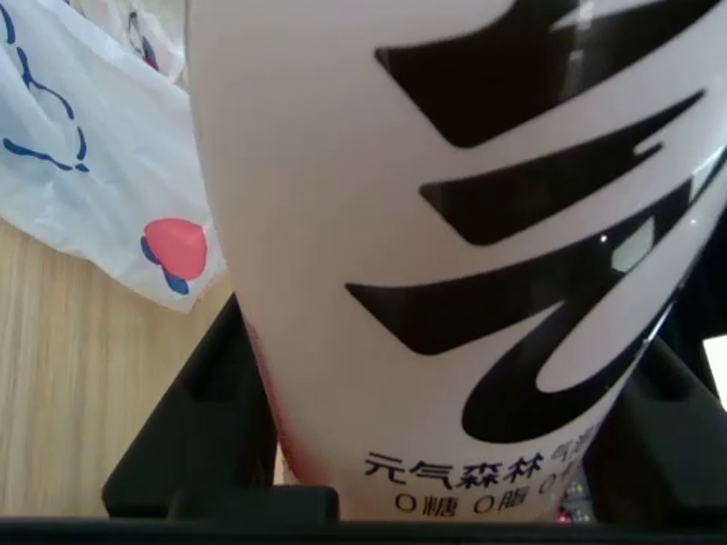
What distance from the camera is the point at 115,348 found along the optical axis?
20.7cm

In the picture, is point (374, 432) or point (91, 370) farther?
point (91, 370)

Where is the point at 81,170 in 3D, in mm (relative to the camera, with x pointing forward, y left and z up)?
(161, 89, 32)

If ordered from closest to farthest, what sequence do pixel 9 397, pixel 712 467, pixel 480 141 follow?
pixel 480 141, pixel 712 467, pixel 9 397

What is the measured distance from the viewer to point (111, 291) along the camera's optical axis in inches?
8.21

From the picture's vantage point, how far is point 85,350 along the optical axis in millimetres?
188

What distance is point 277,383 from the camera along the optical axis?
0.243 feet

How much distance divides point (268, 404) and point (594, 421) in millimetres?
54

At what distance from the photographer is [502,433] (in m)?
0.068

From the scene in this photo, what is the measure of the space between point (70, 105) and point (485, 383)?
15.3 centimetres

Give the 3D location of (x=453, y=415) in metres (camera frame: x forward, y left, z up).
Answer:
(0.066, -0.012, -0.019)

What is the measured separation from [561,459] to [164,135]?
172 mm

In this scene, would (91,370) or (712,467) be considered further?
(91,370)

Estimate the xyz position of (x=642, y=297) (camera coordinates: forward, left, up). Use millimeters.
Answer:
(60, -35, -3)

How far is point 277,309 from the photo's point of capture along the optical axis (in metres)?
0.063

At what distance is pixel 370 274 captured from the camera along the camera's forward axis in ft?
0.182

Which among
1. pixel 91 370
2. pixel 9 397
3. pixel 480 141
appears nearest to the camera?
pixel 480 141

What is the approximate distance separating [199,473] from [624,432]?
2.54 inches

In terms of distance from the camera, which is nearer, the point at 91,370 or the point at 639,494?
the point at 639,494

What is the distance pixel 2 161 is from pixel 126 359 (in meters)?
0.095

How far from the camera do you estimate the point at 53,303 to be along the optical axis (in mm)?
176

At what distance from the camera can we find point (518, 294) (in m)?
0.056

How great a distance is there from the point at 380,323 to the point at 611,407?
4.4 centimetres
